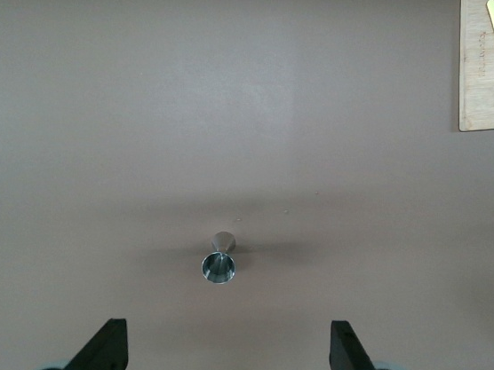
Q1. With a tolerance of 0.05 meters, is the gripper pointed at the small silver jigger seen at column 219, row 267? Answer yes or no.
A1. No.

Q2. What distance along the pointing axis separates the jaws from the small silver jigger seen at column 219, row 267?
A2. 0.341 meters from the fingertips.

